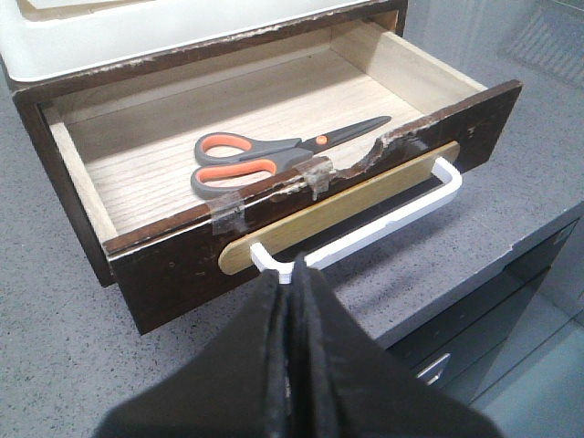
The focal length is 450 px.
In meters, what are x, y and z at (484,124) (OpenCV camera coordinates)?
(0.144, -0.056, 0.339)

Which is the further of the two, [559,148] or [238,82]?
[559,148]

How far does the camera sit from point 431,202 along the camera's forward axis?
29.9cm

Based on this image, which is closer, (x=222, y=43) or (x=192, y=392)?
(x=192, y=392)

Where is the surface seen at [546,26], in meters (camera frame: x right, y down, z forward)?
(0.464, -0.314, 0.825)

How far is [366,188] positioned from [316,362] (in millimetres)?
226

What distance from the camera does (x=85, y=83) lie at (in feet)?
1.004

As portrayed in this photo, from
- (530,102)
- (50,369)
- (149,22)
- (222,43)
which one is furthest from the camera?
(530,102)

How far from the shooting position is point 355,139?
15.61 inches

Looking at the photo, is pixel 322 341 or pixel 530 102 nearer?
pixel 322 341

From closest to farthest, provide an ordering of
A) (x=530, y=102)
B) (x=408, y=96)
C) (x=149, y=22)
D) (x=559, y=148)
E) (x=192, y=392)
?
(x=192, y=392) → (x=149, y=22) → (x=408, y=96) → (x=559, y=148) → (x=530, y=102)

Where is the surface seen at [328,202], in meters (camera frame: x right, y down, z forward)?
(0.022, 0.002, 0.281)

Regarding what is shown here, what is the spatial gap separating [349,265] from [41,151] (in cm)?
28.2

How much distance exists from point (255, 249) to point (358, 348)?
19.0 centimetres

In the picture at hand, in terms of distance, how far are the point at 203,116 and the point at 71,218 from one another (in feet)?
0.474

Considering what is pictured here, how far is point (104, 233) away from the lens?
0.248 meters

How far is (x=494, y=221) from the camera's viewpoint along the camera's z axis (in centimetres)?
48.1

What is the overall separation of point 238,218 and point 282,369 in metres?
0.169

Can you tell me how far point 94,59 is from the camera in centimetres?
30.5

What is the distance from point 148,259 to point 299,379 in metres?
0.156

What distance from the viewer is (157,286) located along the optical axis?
24.9cm

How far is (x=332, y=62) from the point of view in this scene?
1.614 feet

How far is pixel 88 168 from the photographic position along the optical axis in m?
0.368
